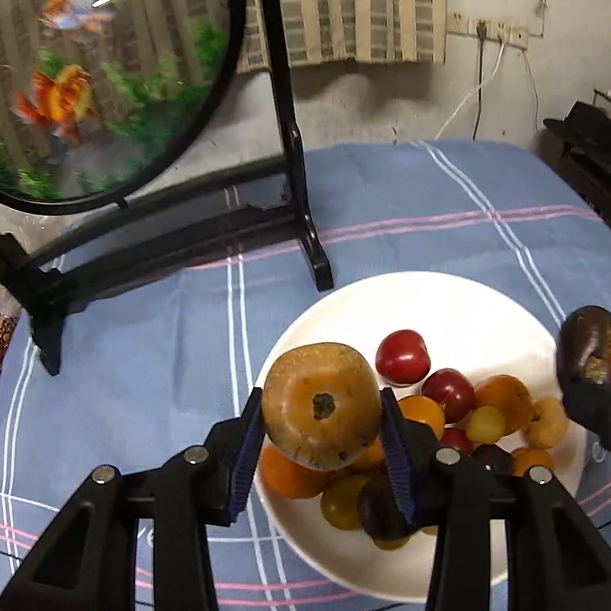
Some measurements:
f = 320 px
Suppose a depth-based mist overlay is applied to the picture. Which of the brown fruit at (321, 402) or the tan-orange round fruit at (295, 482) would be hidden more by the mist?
the tan-orange round fruit
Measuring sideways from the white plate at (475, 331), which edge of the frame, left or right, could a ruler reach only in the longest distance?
left
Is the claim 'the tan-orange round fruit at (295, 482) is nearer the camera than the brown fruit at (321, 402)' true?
no
